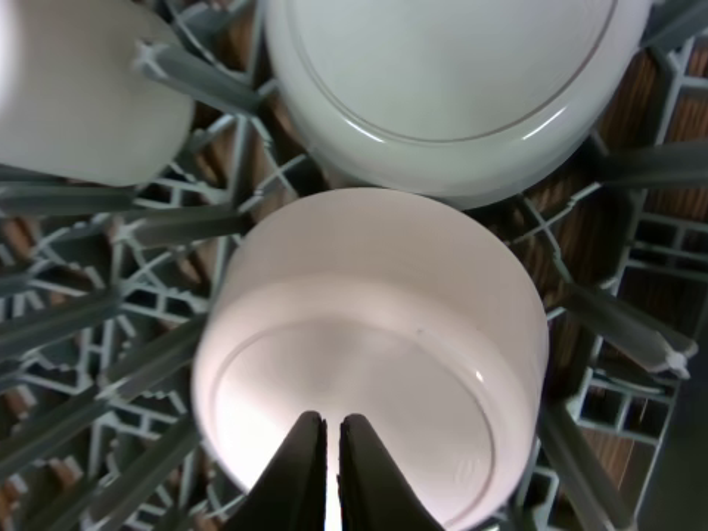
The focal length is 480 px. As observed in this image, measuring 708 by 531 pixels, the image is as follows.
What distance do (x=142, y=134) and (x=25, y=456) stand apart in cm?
13.8

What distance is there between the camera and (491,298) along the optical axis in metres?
0.132

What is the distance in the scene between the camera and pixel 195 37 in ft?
0.639

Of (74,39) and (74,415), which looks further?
(74,415)

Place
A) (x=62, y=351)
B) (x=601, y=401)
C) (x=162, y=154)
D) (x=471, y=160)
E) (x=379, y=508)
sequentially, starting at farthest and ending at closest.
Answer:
(x=62, y=351) > (x=601, y=401) > (x=162, y=154) > (x=471, y=160) > (x=379, y=508)

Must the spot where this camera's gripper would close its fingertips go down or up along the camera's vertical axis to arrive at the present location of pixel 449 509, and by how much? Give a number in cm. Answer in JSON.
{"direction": "down", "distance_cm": 3.0}

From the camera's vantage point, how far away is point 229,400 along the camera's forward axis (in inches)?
5.29

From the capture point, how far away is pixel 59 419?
21.0 cm

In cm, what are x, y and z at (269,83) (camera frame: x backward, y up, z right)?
(-20.6, 7.9, -3.7)

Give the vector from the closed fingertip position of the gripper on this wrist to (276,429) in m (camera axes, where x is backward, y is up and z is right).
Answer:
(-0.038, -0.011, -0.017)

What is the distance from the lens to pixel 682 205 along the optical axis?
0.201 meters

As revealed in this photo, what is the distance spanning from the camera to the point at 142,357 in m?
0.168

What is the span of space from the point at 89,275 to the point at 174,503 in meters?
0.124

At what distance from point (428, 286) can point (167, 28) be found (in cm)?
14.3

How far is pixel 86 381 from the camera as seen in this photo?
238 mm

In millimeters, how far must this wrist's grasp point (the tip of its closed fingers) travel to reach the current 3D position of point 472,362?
46

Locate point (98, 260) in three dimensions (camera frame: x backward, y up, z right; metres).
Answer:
(-0.229, 0.003, -0.126)

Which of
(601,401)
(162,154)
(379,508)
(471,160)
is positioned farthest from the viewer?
(601,401)

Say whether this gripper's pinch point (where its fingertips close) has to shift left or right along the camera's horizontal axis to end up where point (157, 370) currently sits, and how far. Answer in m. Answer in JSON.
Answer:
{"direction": "left", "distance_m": 0.066}

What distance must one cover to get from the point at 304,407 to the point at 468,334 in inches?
1.85

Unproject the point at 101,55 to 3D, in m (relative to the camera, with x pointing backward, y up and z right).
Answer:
(-0.139, 0.063, -0.076)

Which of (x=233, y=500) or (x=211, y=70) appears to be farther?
(x=233, y=500)

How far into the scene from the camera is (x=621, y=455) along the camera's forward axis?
214 mm

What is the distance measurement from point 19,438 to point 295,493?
18.4cm

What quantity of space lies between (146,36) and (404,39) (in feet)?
0.313

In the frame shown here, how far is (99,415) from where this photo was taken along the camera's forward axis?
9.16 inches

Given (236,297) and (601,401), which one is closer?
(236,297)
